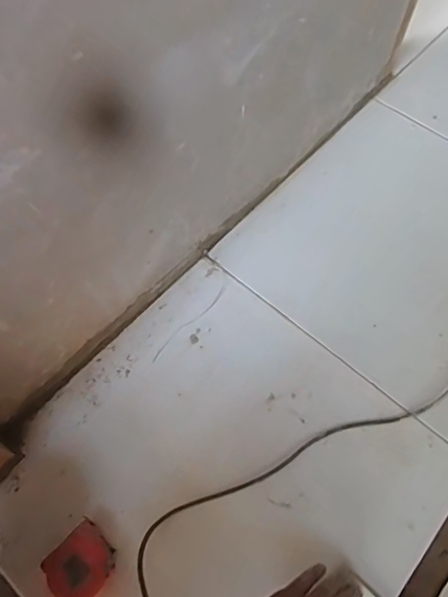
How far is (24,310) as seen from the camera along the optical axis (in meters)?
0.531

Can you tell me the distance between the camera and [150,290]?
0.741 meters

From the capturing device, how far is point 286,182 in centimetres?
89.3

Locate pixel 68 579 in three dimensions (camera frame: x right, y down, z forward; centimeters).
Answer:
(-17.7, 32.0, 55.8)

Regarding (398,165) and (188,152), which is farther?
(398,165)

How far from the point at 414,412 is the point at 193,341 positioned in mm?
331

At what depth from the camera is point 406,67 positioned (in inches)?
40.63

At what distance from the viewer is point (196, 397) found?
2.296 ft

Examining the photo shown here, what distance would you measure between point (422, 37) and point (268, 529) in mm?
1057

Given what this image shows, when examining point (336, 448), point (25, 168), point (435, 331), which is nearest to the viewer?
point (25, 168)

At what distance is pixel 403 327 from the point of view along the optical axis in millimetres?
756

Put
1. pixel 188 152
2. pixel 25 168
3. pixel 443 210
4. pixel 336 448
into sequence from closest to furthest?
pixel 25 168
pixel 188 152
pixel 336 448
pixel 443 210

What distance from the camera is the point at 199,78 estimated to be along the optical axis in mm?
517

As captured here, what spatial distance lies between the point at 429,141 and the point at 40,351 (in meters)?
0.785

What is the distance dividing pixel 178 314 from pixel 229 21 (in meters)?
0.412

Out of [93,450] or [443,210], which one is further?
[443,210]

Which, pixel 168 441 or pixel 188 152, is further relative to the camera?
pixel 168 441

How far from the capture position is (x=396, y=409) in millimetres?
689

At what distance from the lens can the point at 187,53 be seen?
1.563 feet

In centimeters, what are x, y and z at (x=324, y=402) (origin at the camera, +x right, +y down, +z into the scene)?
(14.3, 14.7, 69.4)

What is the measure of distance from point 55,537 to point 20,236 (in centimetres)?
39.5

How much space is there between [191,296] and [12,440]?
323 mm

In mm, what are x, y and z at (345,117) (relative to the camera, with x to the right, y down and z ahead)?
(233, -348, 935)
